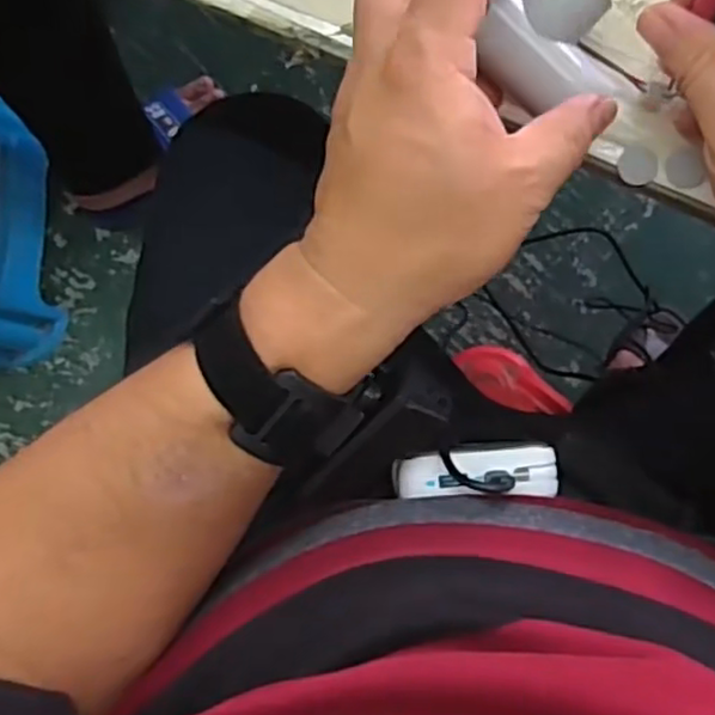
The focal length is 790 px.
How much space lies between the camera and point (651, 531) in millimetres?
327

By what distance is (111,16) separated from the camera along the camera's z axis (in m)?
1.125

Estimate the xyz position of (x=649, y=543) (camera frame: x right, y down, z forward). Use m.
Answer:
(0.120, 0.074, 0.316)

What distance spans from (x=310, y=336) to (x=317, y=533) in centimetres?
9.7

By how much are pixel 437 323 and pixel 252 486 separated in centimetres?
81.1

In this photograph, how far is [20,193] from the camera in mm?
1077

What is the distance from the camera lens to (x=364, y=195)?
0.273m

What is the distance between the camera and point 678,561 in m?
0.309

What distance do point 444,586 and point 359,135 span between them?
0.165 m

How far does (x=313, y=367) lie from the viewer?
28.6 cm

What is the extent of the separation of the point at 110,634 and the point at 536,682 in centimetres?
15.8

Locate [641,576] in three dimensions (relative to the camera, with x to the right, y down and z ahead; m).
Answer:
(0.108, 0.082, 0.295)

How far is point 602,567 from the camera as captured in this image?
29.7cm

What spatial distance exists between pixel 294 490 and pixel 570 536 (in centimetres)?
11.7

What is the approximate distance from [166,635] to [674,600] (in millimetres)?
193

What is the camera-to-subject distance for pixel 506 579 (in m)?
0.295

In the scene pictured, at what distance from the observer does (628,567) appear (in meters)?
0.298

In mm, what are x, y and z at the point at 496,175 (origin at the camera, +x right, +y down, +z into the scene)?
(49, -63, 264)
